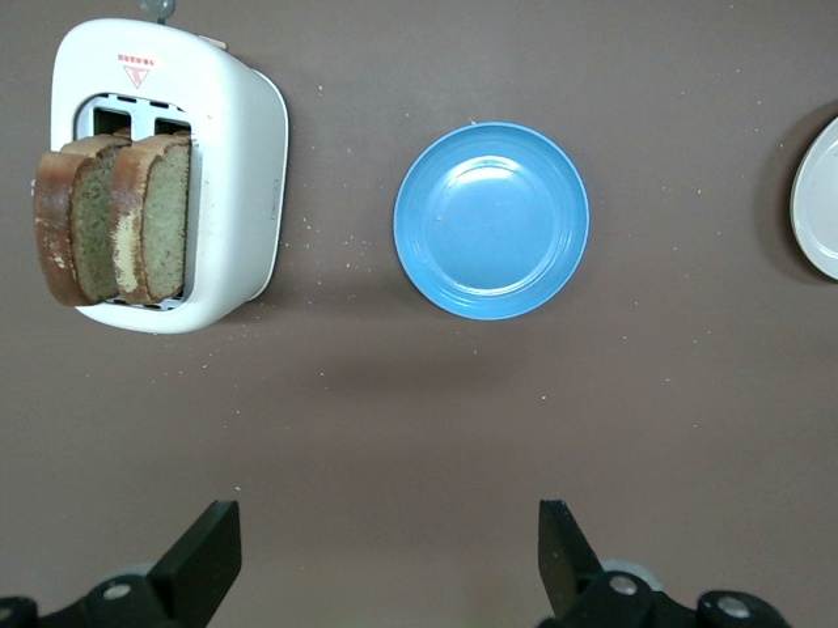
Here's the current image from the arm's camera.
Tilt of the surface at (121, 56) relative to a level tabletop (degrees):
2
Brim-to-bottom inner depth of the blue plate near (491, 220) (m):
0.019
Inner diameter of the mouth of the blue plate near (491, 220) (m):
0.187
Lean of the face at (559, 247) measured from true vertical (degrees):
64
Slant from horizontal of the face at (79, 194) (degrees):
85
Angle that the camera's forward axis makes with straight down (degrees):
14
